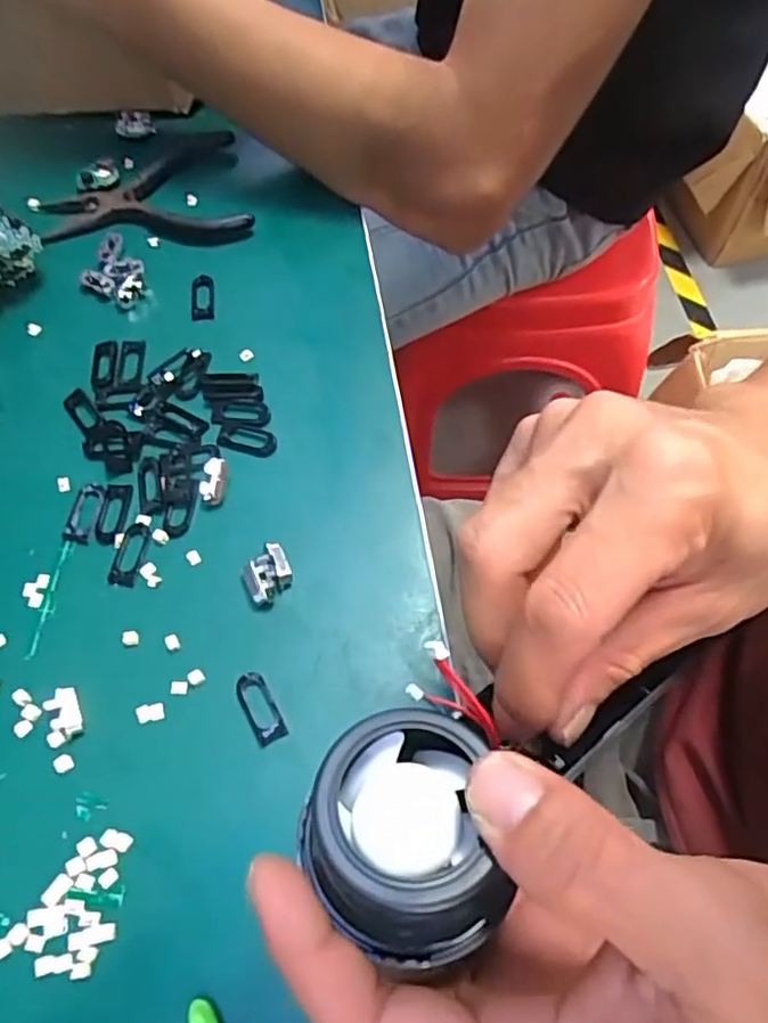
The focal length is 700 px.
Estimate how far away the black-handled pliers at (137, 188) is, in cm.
40.0
